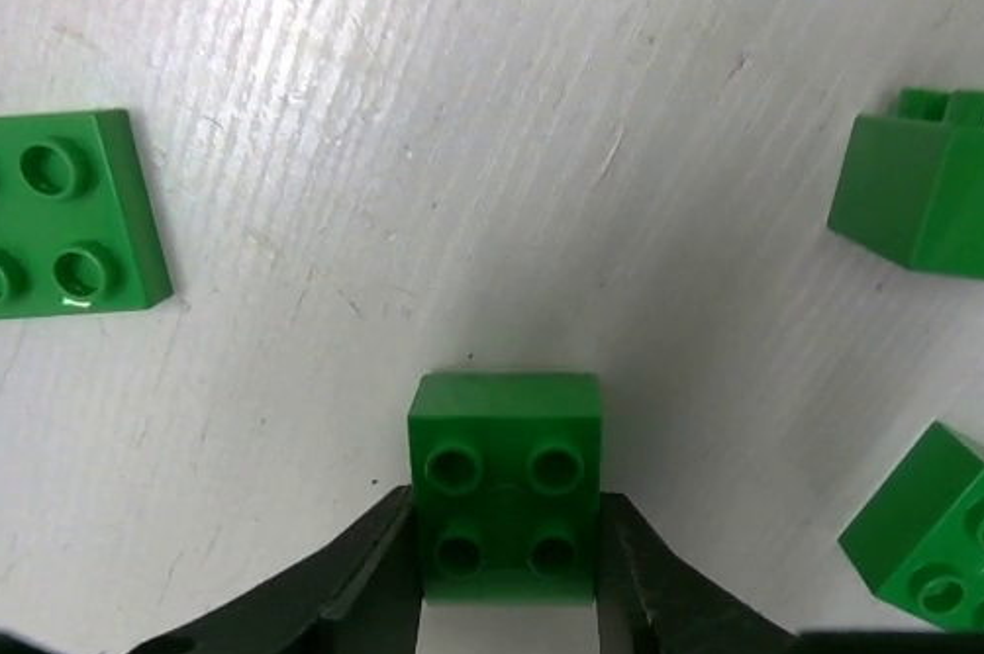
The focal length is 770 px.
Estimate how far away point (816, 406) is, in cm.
14.6
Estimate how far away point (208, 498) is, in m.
0.153
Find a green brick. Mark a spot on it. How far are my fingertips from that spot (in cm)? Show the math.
Where the fingertips would meet: pixel (510, 509), depth ≈ 14.9 cm
Green brick: pixel (502, 443), depth ≈ 12.9 cm
Ahead = object depth - fingertip depth = 12.9 - 14.9 = -2.0 cm
Right of the fingertips ≈ -0.1 cm
Down from the fingertips ≈ -1.3 cm
Total distance = √(ahead² + right² + down²) = √((-2.0)² + (-0.1)² + (-1.3)²) = 2.4 cm
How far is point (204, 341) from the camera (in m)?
0.140
